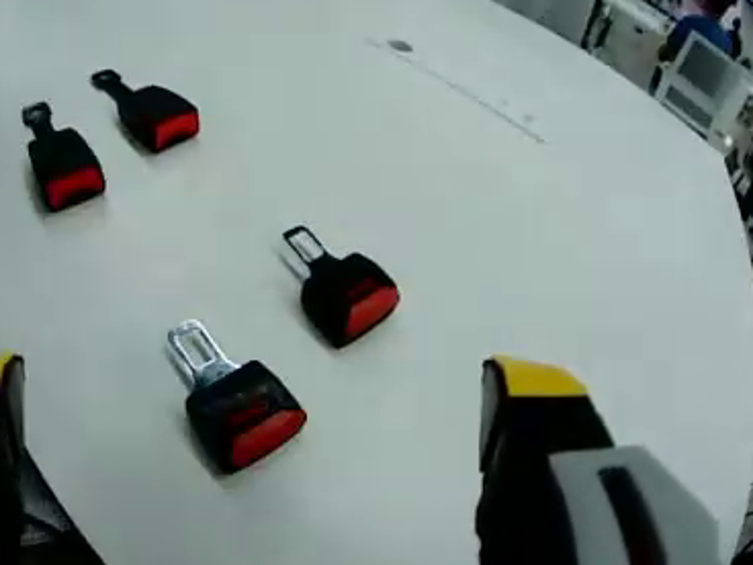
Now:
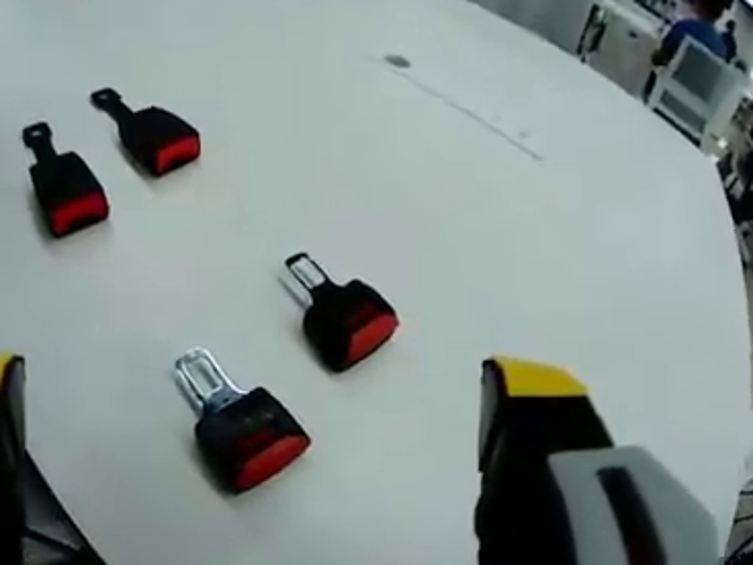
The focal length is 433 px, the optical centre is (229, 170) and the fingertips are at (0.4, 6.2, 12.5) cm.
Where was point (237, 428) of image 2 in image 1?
[229, 403]
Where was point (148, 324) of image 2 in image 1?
[141, 298]
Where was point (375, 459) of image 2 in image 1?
[374, 437]
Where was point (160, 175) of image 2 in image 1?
[158, 151]
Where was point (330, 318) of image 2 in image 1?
[328, 292]
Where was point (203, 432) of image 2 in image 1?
[194, 407]
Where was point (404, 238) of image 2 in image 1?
[405, 214]
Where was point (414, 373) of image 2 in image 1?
[413, 350]
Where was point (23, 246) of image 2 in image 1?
[19, 222]
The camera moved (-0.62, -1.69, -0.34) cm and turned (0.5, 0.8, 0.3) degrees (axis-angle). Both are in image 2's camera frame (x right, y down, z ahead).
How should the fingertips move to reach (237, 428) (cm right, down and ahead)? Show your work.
In image 1: (229, 403)
Lens distortion: too large to triangulate
Estimated depth ≈ 19.6 cm
Right of the camera ≈ 0.4 cm
Down from the camera ≈ 13.4 cm
Offset = (right, down, depth) - fingertips = (0.4, 13.4, 19.6) - (0.4, 6.2, 12.5) = (0.0, 7.2, 7.1) cm
Between the fingers? no
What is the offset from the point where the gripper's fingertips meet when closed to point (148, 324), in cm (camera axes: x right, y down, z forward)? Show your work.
In image 1: (141, 298)
Lens distortion: too large to triangulate
Estimated depth ≈ 26.8 cm
Right of the camera ≈ -5.3 cm
Down from the camera ≈ 10.1 cm
Offset = (right, down, depth) - fingertips = (-5.3, 10.1, 26.8) - (0.4, 6.2, 12.5) = (-5.7, 3.9, 14.3) cm
Between the fingers? no
